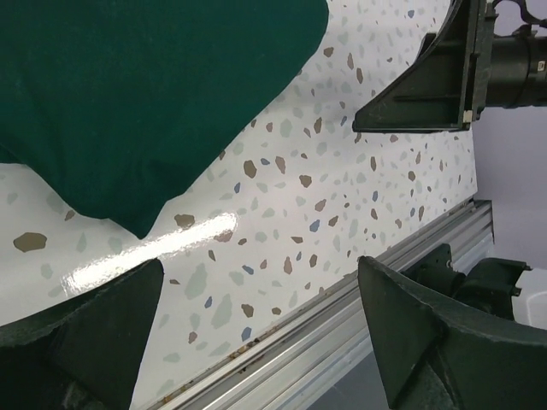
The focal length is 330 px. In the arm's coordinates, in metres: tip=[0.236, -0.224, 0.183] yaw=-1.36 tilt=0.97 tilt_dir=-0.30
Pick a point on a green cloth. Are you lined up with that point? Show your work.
Green cloth: pixel (126, 93)
Spot straight below the gripper: (150, 229)
Gap right in the image ≈ -0.029 m
Gap up in the image ≈ 0.099 m
Image right, in the arm's axes = (cos(yaw), sin(yaw)) = (cos(-1.36), sin(-1.36)) = (0.209, -0.978)
Image up, in the arm's axes = (-sin(yaw), cos(yaw)) = (0.978, 0.209)
Move = gap right * image right + gap up * image up = -0.029 * (0.209, -0.978) + 0.099 * (0.978, 0.209) = (0.091, 0.049) m
Target = tip + move = (0.236, -0.224) + (0.091, 0.049) = (0.327, -0.175) m
Distance to move = sqrt(0.091^2 + 0.049^2) = 0.103 m
Lined up (within 0.02 m)? 0.103 >= 0.02, so no
